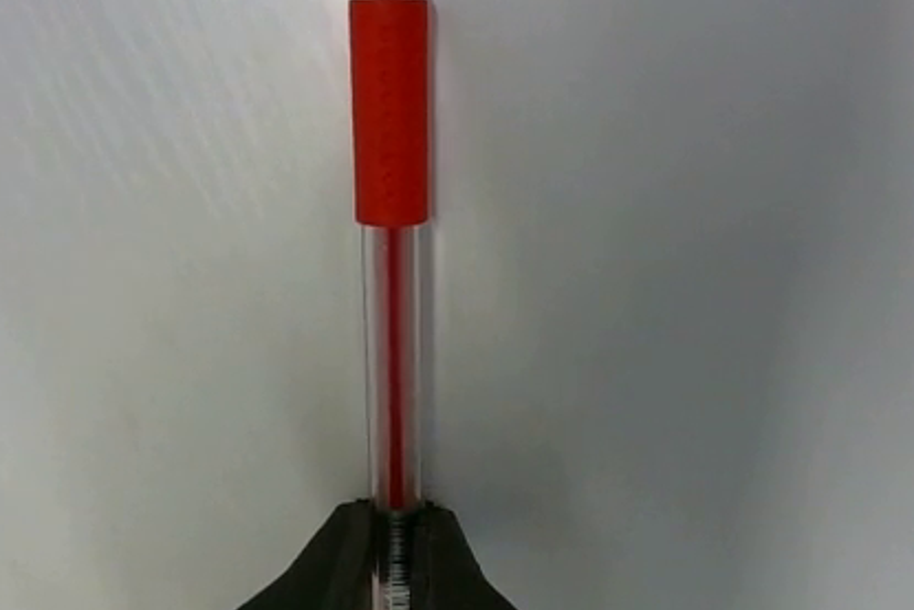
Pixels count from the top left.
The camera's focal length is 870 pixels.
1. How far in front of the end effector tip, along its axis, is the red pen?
2.7 centimeters
